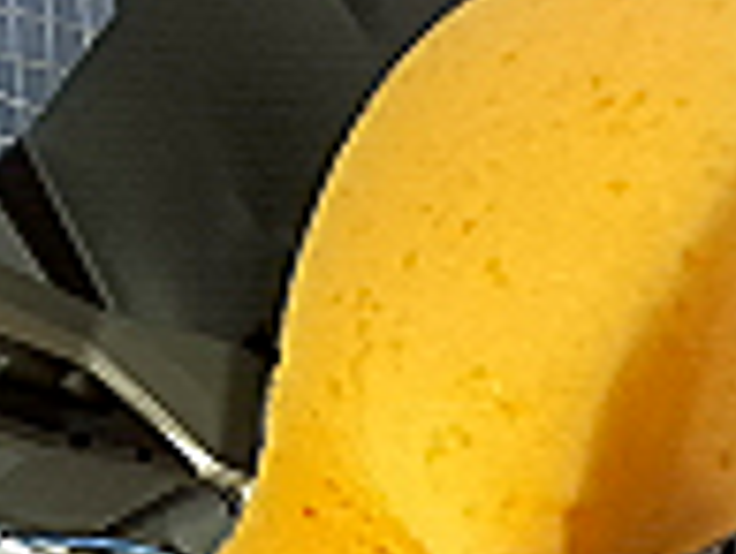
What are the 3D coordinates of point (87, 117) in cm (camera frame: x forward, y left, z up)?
(50.6, 20.8, 11.8)

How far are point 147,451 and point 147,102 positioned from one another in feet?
0.77

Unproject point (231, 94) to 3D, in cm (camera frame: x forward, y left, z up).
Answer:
(39.4, 7.9, 10.5)

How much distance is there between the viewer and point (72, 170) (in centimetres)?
52.5

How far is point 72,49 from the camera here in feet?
2.56

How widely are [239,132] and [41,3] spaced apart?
53.1 centimetres

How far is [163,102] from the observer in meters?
0.45

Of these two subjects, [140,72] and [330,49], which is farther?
[140,72]

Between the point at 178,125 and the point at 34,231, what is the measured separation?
167 millimetres

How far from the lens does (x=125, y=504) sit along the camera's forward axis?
409 millimetres

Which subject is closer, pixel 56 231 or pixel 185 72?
pixel 185 72

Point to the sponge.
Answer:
(588, 307)

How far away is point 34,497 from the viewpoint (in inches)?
16.12

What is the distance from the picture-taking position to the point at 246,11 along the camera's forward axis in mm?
374

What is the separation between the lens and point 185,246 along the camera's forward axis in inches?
18.08

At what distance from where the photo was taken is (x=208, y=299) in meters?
0.45

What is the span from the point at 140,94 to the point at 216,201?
105 millimetres

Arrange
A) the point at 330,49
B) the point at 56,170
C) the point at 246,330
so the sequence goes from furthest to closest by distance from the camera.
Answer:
1. the point at 56,170
2. the point at 246,330
3. the point at 330,49
